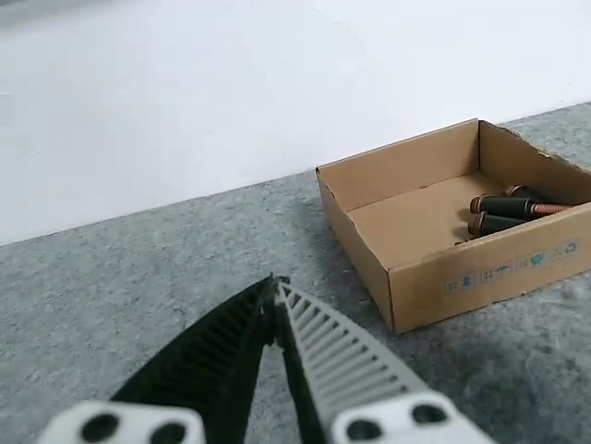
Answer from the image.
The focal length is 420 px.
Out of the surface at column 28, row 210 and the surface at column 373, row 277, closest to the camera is the surface at column 373, row 277.
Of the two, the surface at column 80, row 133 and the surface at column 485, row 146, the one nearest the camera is the surface at column 485, row 146.
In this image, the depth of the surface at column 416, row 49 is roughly 40.4 centimeters.
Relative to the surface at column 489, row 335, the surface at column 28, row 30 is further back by 13.3 centimeters.
